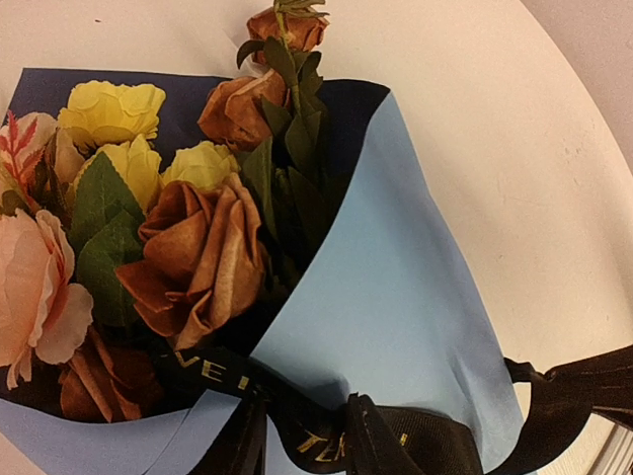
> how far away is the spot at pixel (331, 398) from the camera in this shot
10 cm
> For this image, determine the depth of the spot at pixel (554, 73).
31 cm
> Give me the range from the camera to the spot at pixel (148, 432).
9 cm
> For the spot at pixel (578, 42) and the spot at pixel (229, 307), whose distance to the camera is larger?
the spot at pixel (578, 42)
